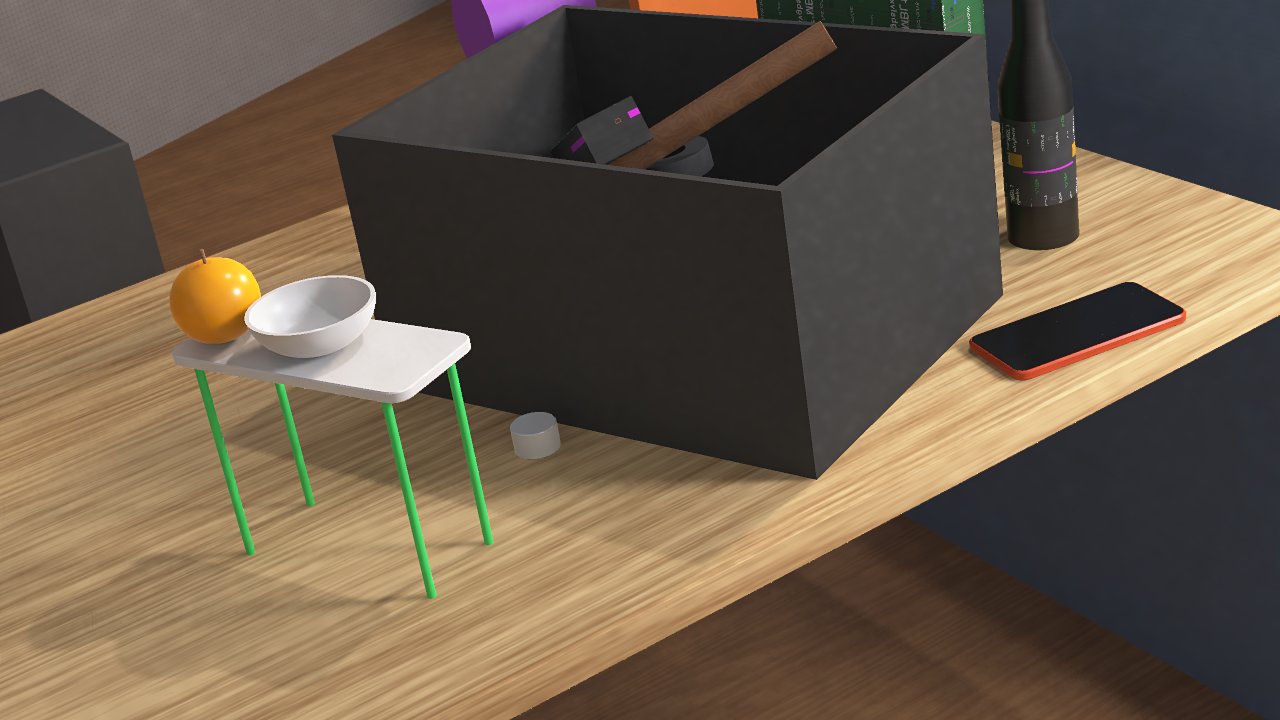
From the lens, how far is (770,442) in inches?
54.91

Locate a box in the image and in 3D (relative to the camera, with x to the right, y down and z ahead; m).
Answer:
(605, 135), at (-0.026, -0.170, 1.500)

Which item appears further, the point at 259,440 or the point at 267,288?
the point at 267,288

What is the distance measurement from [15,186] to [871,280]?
158.1 cm

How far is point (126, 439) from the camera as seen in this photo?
1596mm

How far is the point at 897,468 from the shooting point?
1.384 meters

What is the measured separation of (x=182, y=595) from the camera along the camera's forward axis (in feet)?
4.509

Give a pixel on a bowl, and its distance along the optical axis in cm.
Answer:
(310,314), 134.2 cm

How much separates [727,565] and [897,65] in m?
0.456

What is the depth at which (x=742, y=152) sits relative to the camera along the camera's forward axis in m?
1.670

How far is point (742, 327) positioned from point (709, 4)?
2550 mm

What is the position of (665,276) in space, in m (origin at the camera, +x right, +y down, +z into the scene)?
(0.018, -0.058, 1.379)

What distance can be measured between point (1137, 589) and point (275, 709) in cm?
121.2

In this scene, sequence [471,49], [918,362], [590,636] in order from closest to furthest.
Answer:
[590,636]
[918,362]
[471,49]

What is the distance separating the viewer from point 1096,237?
166.1 centimetres

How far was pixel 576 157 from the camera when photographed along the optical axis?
5.165 ft

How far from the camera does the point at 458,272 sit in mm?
1499

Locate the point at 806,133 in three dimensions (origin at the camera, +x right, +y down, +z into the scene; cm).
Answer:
(13.6, -18.5, 162.3)

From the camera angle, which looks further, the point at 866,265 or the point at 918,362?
the point at 918,362
